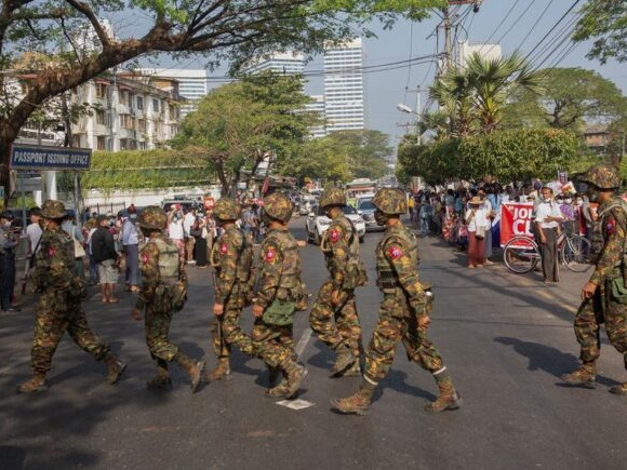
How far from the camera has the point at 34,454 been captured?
16.0ft

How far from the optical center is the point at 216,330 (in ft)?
21.7

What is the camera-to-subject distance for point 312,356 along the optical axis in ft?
24.9

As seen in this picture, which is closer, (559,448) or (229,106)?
(559,448)

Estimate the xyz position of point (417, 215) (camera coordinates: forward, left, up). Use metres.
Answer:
(36.71, -5.26, 0.98)

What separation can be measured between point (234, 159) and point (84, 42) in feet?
67.9

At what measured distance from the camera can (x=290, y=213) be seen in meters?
6.28

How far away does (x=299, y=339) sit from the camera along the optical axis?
8.42 meters

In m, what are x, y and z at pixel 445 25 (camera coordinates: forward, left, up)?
(31.48, -5.72, 9.06)

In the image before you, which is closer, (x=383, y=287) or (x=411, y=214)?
(x=383, y=287)

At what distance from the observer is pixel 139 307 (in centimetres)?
636

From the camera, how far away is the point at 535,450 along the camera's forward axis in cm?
472

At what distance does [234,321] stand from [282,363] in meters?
0.68

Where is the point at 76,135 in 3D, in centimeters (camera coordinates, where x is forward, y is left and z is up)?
(5198, 1702, 713)

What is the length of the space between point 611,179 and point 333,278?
8.30ft

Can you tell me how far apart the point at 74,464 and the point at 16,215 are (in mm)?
27047

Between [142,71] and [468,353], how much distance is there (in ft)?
49.7

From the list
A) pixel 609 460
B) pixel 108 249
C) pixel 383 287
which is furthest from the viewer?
pixel 108 249

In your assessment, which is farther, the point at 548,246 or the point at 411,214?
the point at 411,214

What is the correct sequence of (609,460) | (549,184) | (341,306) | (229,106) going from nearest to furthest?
(609,460)
(341,306)
(549,184)
(229,106)

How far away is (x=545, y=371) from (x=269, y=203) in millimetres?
3002

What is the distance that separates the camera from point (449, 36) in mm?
31344

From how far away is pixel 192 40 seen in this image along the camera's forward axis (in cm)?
1593
